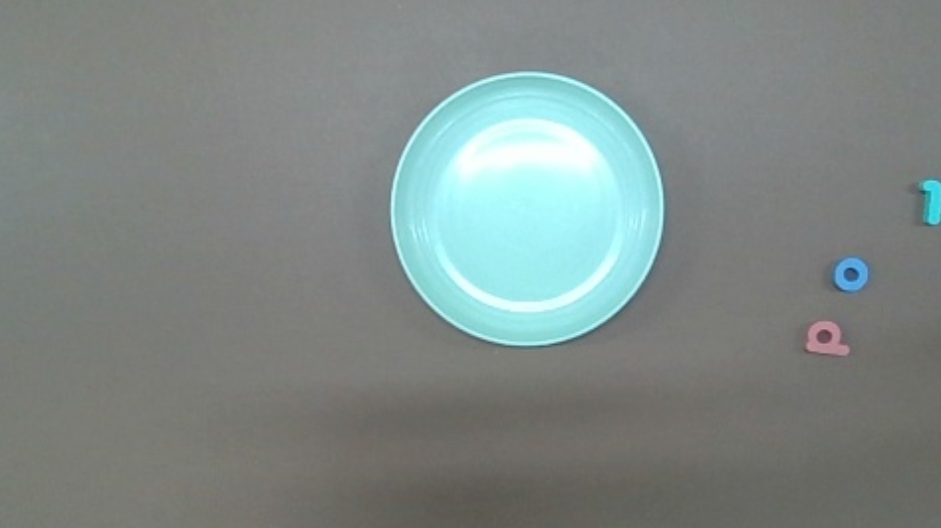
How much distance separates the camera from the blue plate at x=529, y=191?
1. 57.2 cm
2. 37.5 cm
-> 1
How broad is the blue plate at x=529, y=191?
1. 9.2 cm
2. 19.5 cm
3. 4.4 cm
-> 2
